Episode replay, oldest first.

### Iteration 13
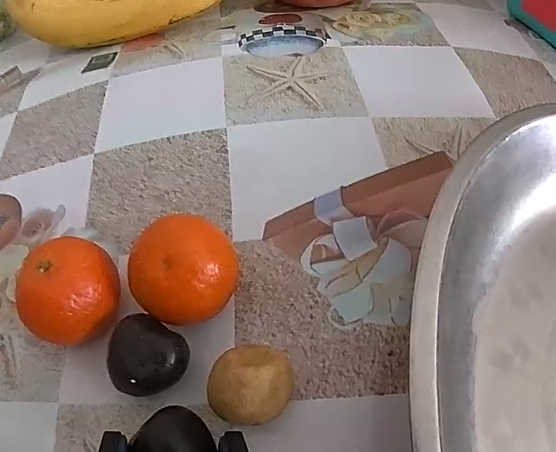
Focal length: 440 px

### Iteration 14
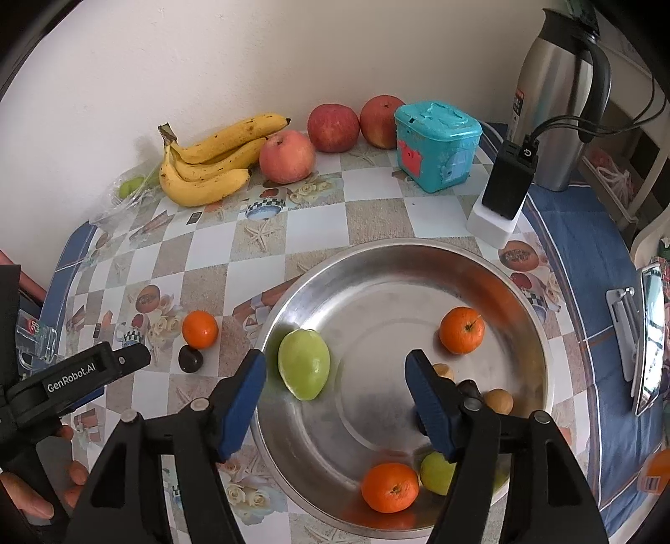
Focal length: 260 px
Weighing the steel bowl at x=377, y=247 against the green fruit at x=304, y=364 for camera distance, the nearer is the green fruit.
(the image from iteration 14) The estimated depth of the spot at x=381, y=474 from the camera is 5 inches.
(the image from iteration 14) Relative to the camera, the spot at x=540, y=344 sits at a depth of 6 inches.
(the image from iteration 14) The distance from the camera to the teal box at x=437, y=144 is 8 inches.
